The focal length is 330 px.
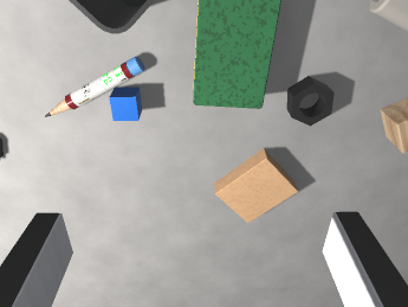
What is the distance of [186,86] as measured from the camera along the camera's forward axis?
12.72 inches

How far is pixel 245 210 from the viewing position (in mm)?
383

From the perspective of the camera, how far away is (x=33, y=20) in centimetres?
28.8

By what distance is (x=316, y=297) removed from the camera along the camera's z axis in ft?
1.672

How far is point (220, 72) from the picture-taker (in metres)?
0.283

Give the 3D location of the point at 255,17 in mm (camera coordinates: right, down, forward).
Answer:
(40, -107, 260)

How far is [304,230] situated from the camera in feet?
1.418

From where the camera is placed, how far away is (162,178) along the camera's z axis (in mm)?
382

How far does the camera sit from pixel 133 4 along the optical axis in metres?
0.279

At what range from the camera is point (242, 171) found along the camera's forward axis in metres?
0.362

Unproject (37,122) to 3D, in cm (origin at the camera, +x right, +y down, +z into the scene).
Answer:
(-17.1, -3.2, 34.0)

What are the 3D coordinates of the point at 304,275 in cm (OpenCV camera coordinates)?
(14.6, 17.7, 48.2)
